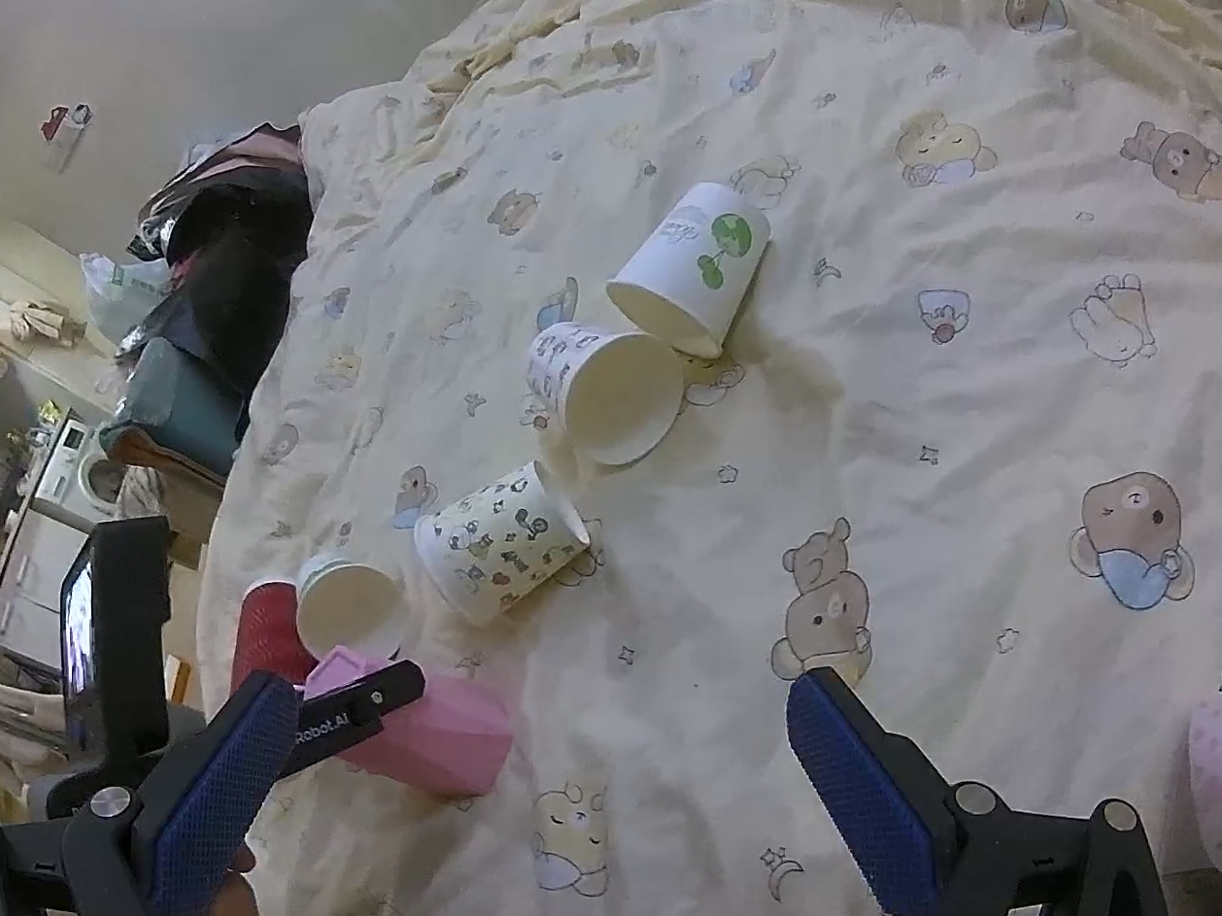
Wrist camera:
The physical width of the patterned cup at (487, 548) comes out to 75 millimeters.
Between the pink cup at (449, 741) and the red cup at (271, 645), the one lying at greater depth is the red cup.
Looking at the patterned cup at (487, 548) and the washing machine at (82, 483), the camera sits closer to the patterned cup.
